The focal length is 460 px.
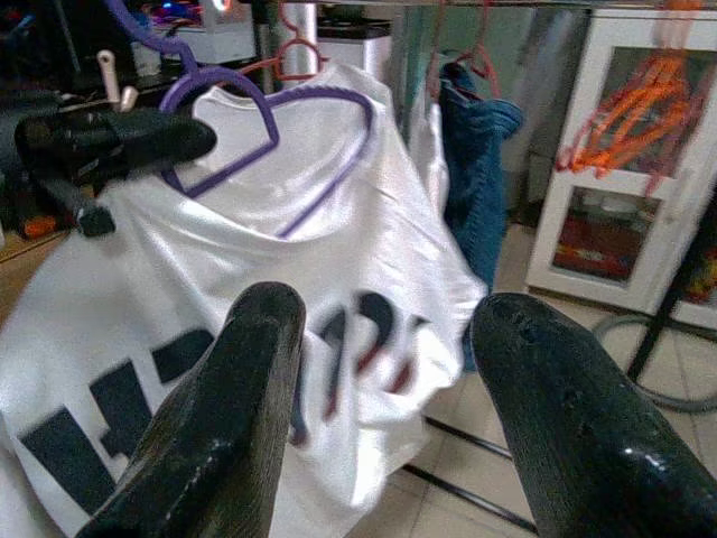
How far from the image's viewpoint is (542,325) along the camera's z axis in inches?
3.10

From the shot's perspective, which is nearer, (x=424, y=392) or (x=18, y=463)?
(x=18, y=463)

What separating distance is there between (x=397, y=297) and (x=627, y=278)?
107.8cm

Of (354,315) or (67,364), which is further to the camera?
(354,315)

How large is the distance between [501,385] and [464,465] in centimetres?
97.7

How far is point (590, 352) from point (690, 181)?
1.275 meters

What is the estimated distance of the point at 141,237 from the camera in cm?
29.2

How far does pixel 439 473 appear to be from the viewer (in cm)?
94.1

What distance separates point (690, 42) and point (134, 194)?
1.191 metres

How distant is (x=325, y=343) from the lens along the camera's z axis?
0.409m

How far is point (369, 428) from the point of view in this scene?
456mm

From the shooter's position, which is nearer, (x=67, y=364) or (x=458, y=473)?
(x=67, y=364)

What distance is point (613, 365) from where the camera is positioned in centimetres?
6.9

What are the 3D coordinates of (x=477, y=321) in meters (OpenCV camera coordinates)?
(0.026, 0.012, 0.098)

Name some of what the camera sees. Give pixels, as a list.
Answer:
- white printed shirt (334,269)

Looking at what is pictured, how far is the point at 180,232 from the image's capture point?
0.967ft

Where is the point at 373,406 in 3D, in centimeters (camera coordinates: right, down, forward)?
(1.7, 14.2, 45.4)

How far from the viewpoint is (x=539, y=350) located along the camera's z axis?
74mm
